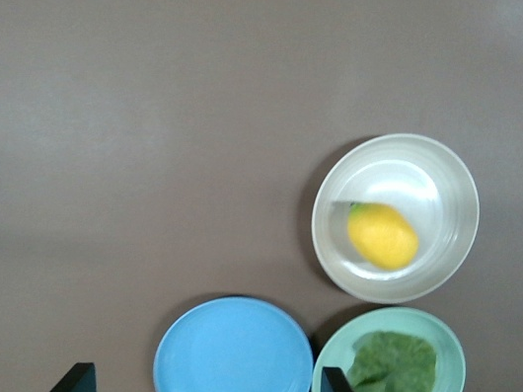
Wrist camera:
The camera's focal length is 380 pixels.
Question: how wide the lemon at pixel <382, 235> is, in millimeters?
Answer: Maybe 60 millimeters.

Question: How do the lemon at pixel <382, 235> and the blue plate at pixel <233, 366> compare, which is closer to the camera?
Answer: The lemon is nearer the lens.

